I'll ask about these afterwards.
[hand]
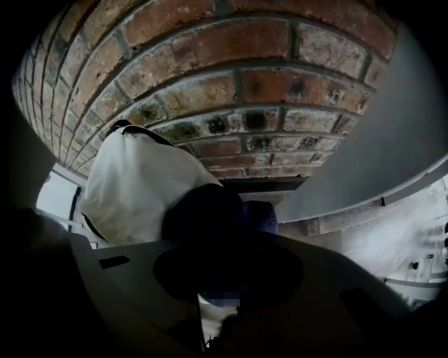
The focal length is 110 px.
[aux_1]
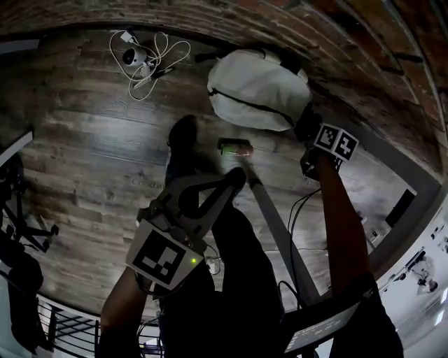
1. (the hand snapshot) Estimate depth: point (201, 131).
186 millimeters
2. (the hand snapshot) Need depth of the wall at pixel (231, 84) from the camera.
108 millimeters
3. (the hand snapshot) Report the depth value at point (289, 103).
122 millimeters
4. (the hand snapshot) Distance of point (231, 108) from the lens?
141 millimeters
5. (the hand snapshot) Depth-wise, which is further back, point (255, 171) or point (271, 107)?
point (255, 171)
